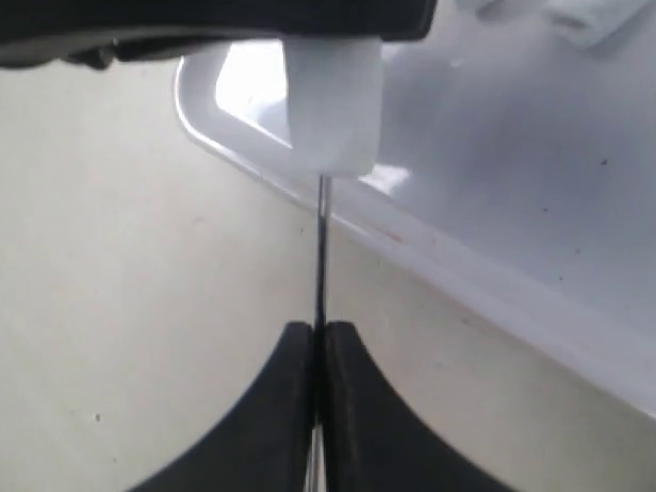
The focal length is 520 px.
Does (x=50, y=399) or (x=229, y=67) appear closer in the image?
(x=229, y=67)

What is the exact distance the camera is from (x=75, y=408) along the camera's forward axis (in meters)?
0.297

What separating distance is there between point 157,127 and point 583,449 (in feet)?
0.770

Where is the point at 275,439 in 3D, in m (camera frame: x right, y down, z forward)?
(-0.007, 0.026, 0.073)

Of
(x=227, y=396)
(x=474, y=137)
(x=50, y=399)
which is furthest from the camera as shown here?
(x=50, y=399)

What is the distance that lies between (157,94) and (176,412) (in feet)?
0.531

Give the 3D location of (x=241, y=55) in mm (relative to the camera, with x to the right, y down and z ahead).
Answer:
(-41, -89, 243)

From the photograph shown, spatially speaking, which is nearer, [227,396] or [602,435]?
[602,435]

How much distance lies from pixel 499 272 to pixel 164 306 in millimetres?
165

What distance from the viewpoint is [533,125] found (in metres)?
0.175

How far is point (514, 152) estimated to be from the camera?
178 millimetres

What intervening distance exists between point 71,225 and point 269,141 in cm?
14.9

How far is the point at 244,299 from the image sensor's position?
237mm

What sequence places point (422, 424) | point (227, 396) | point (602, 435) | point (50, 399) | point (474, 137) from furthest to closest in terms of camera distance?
point (50, 399) → point (227, 396) → point (474, 137) → point (602, 435) → point (422, 424)

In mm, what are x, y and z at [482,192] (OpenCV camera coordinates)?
(54, -19, 183)

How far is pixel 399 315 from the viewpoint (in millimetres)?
198

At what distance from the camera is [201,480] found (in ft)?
0.204

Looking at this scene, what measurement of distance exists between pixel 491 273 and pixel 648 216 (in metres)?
0.048

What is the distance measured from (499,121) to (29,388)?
305 mm

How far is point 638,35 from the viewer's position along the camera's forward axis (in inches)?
6.29

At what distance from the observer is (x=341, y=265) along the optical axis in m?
0.212

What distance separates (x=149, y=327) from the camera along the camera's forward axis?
0.269 meters

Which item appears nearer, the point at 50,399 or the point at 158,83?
the point at 158,83
